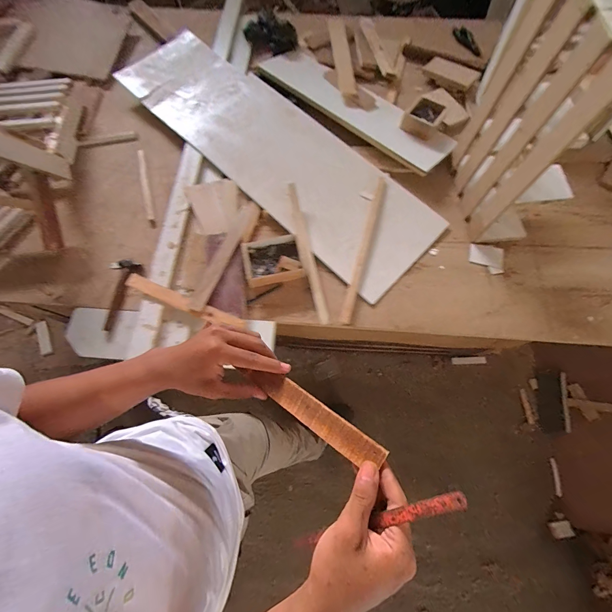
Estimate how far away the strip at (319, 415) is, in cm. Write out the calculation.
Edge pixels: (252, 372), (380, 467)
Real size ~ 18.6 cm
Apparent size = sqrt((380 - 252)**2 + (467 - 372)**2) = 159 px
Focal length ~ 290 px
Depth = focal length * real size / apparent size = 290 * 18.6 / 159 = 33.9 cm
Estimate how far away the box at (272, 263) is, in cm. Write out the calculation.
Edge pixels: (243, 268), (298, 256)
Real size ~ 14.0 cm
Apparent size = sqrt((298 - 243)**2 + (268 - 256)**2) = 56 px
Depth = focal length * real size / apparent size = 290 * 14.0 / 56 = 72.5 cm
